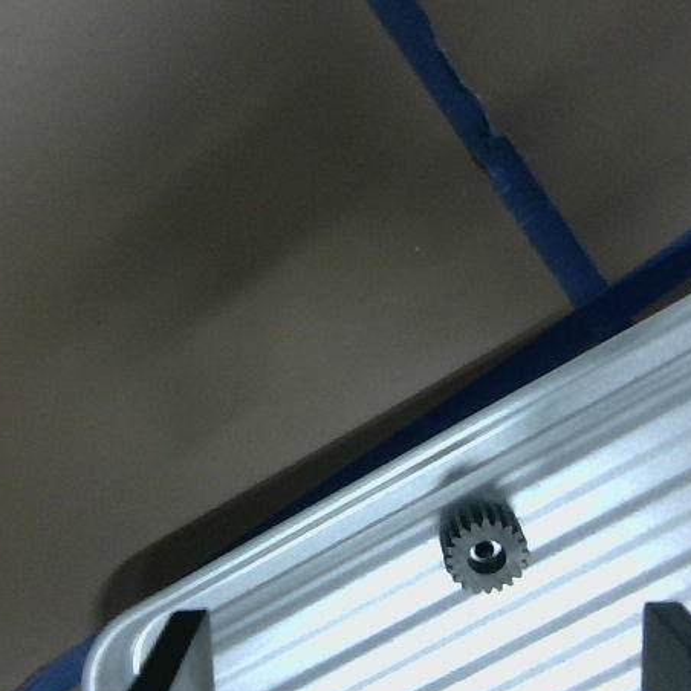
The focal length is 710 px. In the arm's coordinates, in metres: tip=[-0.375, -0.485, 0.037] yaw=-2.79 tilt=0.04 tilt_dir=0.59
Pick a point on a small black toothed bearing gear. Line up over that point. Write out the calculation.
Small black toothed bearing gear: pixel (483, 543)
Going straight down, the gripper lands at: (420, 571)
Gap right in the picture ≈ 0.017 m
Gap up in the picture ≈ 0.011 m
Picture right, in the arm's axes = (cos(yaw), sin(yaw)) = (cos(-2.79), sin(-2.79)) = (-0.939, -0.344)
Picture up, in the arm's axes = (-sin(yaw), cos(yaw)) = (0.344, -0.939)
Move = gap right × picture right + gap up × picture up = 0.017 × (-0.939, -0.344) + 0.011 × (0.344, -0.939) = (-0.012, -0.016) m
Goal = tip + move = (-0.375, -0.485) + (-0.012, -0.016) = (-0.387, -0.501) m
Length of the move = √((-0.012)² + (-0.016)²) = 0.02000 m
Lined up to begin with (within 0.02 m)? 0.02000 ≥ 0.02, so no
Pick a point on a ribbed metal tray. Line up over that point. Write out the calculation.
Ribbed metal tray: pixel (678, 465)
Going straight down, the gripper lands at: (420, 571)
Gap right in the picture ≈ 0.067 m
Gap up in the picture ≈ 0.030 m
Picture right, in the arm's axes = (cos(yaw), sin(yaw)) = (cos(-2.79), sin(-2.79)) = (-0.939, -0.344)
Picture up, in the arm's axes = (-sin(yaw), cos(yaw)) = (0.344, -0.939)
Move = gap right × picture right + gap up × picture up = 0.067 × (-0.939, -0.344) + 0.030 × (0.344, -0.939) = (-0.053, -0.051) m
Goal = tip + move = (-0.375, -0.485) + (-0.053, -0.051) = (-0.428, -0.536) m
Length of the move = √((-0.053)² + (-0.051)²) = 0.074 m
Lined up to begin with (within 0.02 m)? 0.074 ≥ 0.02, so no
